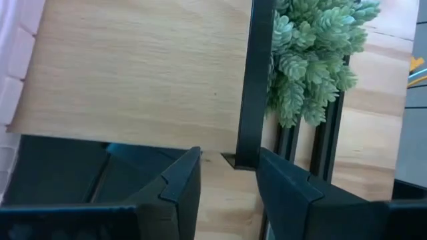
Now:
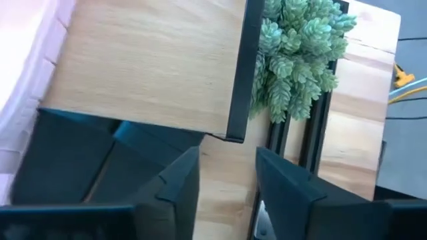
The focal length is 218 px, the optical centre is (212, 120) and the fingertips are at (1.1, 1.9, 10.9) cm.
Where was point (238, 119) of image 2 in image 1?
[250, 133]
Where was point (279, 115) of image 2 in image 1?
[290, 119]
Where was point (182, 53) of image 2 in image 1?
[177, 58]
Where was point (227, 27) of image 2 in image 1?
[228, 23]
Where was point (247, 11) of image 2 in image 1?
[255, 3]
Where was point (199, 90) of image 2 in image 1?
[200, 102]
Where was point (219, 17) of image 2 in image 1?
[218, 11]
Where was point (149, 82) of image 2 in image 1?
[140, 95]
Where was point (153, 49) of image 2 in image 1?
[142, 55]
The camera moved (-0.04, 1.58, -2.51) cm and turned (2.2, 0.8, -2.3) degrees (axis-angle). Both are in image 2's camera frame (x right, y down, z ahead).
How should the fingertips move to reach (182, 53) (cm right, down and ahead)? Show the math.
In image 1: (177, 58)
Lens distortion: small, but the point shifts too little to triangulate reliably
Depth by eye: about 15.9 cm
Right of the camera = (x - centre x) * depth / focal length = (182 - 212) * 15.9 / 218 = -2.2 cm
Down from the camera = (y - centre y) * depth / focal length = (53 - 120) * 15.9 / 218 = -4.9 cm
Offset = (right, down, depth) - fingertips = (-2.2, -4.9, 15.9) - (1.1, 1.9, 10.9) = (-3.3, -6.8, 5.0) cm
Between the fingers? no
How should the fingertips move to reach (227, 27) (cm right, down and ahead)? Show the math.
In image 1: (228, 23)
Lens distortion: small
With the camera's turn undone = (228, 23) rotated by (-2.2, -0.8, 2.3) degrees = (228, 34)
Parallax in y = 34 - 27 = 7 px, too small to triangulate
Depth by eye: about 16.4 cm
Right of the camera = (x - centre x) * depth / focal length = (227 - 212) * 16.4 / 218 = 1.1 cm
Down from the camera = (y - centre y) * depth / focal length = (27 - 120) * 16.4 / 218 = -7.0 cm
Offset = (right, down, depth) - fingertips = (1.1, -7.0, 16.4) - (1.1, 1.9, 10.9) = (0.0, -8.9, 5.5) cm
Between the fingers? no
